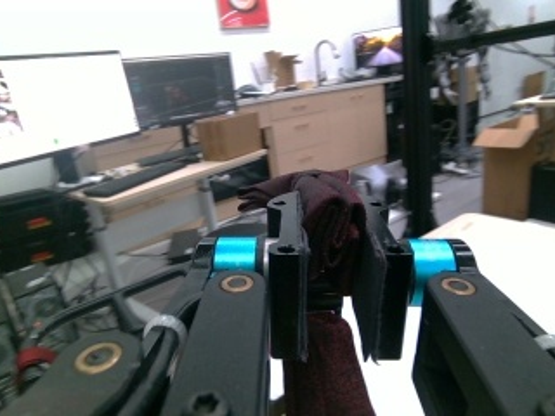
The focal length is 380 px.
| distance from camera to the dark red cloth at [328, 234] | 0.11 m |
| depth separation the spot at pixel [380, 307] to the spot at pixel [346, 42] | 3.69 m |
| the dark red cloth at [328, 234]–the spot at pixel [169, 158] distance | 1.79 m |
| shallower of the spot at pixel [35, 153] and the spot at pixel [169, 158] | the spot at pixel [35, 153] |
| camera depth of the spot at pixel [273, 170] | 3.05 m |
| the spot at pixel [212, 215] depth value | 2.04 m |
